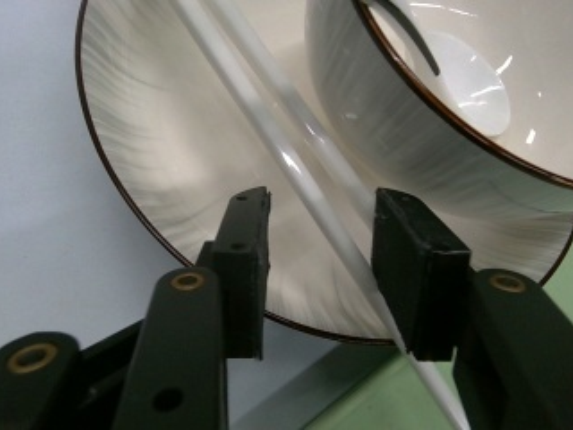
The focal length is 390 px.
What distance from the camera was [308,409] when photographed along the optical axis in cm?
12.3

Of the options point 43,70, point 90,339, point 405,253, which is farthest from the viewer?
point 43,70

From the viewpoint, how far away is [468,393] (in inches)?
2.76

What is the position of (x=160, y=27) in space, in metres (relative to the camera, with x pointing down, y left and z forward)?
(-0.065, 0.044, 0.134)

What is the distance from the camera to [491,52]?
0.15 m

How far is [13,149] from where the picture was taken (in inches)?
4.94

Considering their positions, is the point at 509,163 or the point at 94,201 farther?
the point at 94,201

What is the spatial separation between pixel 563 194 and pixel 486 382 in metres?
0.05

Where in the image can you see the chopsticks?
[298, 180]

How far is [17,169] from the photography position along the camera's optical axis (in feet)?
0.41

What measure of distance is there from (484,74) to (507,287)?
0.11 m

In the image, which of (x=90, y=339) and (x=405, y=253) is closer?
(x=405, y=253)

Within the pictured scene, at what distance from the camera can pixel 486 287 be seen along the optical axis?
0.07m

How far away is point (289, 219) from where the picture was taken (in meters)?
0.12

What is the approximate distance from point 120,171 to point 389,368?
101mm

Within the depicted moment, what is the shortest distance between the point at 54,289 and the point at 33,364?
2.72 inches

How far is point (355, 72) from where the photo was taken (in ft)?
0.29

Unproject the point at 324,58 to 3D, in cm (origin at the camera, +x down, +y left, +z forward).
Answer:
(-4.0, -1.0, 9.9)
